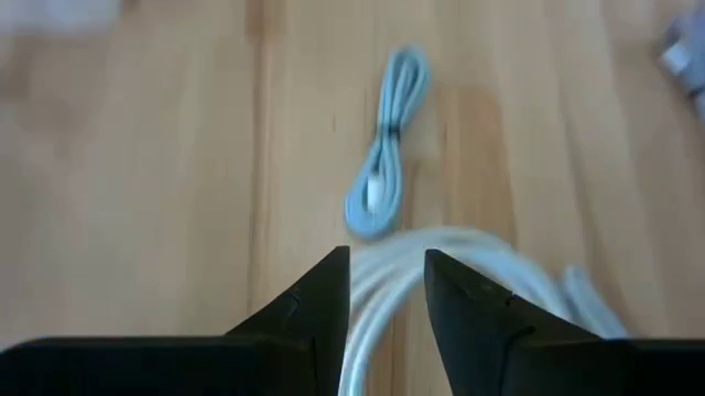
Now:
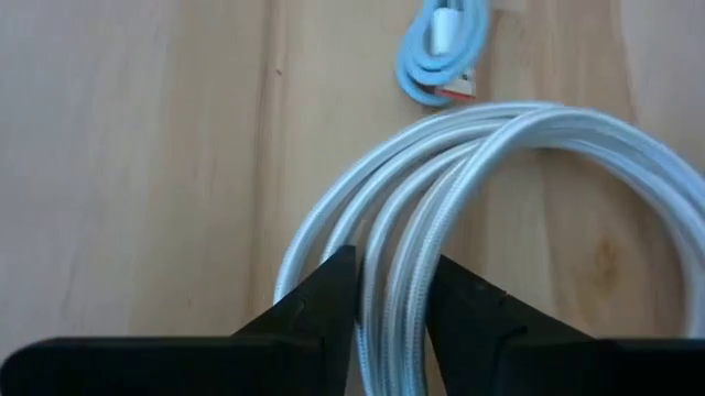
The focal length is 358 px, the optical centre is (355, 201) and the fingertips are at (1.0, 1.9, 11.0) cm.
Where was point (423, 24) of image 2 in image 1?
[360, 186]
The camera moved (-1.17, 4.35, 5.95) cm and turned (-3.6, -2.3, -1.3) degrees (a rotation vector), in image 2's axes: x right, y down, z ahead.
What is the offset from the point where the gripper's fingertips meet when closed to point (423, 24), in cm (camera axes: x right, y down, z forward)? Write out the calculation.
Same point in image 1: (360, 186)
Lens distortion: small
With the camera's turn undone = (360, 186) rotated by (3.6, 2.3, 1.3) degrees = (375, 164)
Shift in y = 164 - 24 = 140 px
Pixels from centre = 164 - 201 = -37 px
Depth = (focal length · move down - pixels from centre · move ahead) / shift = (358 · 4.35 - (-37) · 5.95) / 140 = (1557.3 - (-220.15)) / 140 = 1777.45 / 140 = 12.7 cm
Right of the camera = (x - centre x) · depth / focal length = (423 - 355) · 12.7 / 358 = 2.4 cm
Down from the camera = (y - centre y) · depth / focal length = (24 - 201) · 12.7 / 358 = -6.3 cm
Offset = (right, down, depth) - fingertips = (2.4, -6.3, 12.7) - (1.0, 1.9, 11.0) = (1.4, -8.2, 1.7) cm
Between the fingers? no
